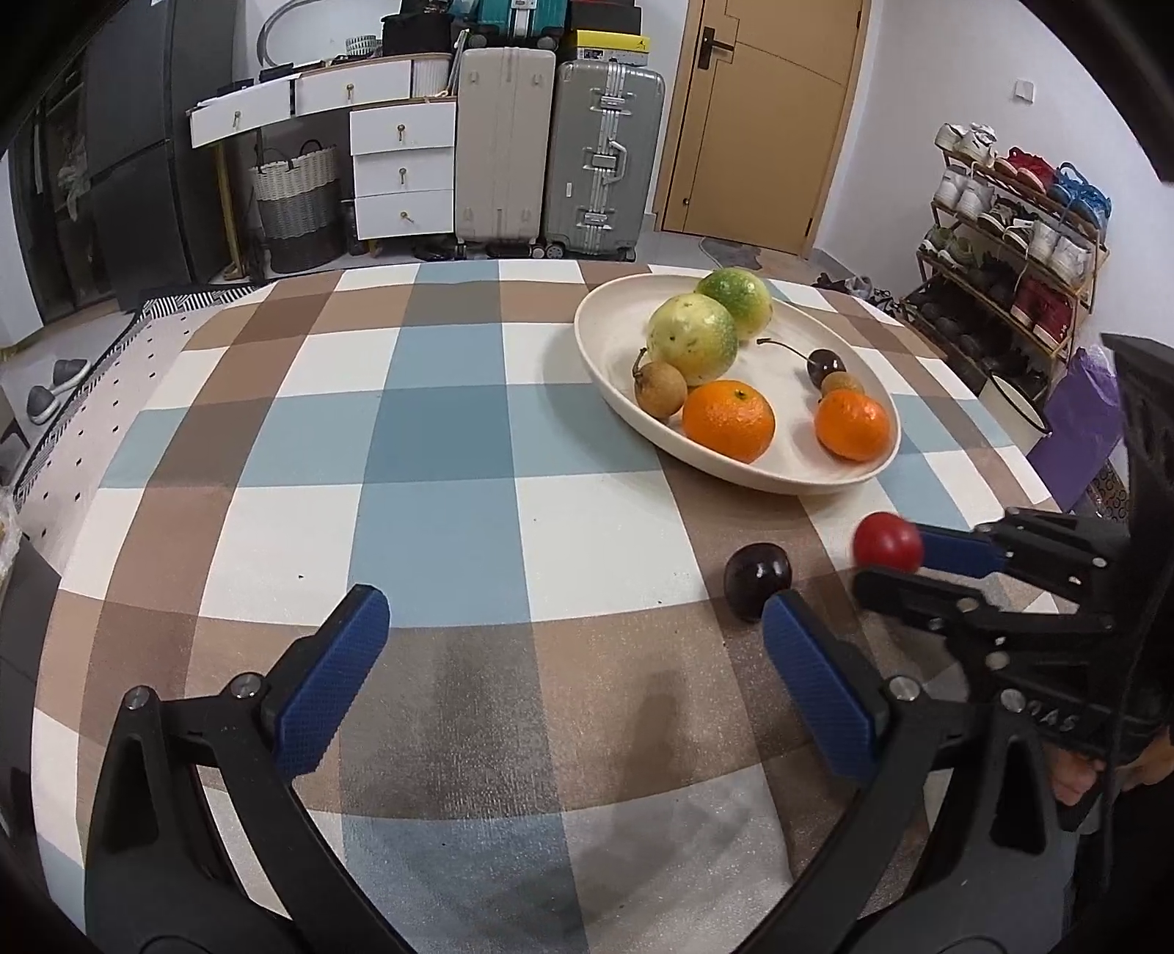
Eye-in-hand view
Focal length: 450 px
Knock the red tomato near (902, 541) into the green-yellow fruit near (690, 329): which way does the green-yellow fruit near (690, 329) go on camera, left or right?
Left.
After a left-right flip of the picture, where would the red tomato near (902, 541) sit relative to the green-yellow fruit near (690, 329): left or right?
Left.
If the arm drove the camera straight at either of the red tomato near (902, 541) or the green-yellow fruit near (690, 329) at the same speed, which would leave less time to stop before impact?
The red tomato.
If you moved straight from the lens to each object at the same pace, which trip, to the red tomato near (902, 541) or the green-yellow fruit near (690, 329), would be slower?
The green-yellow fruit.
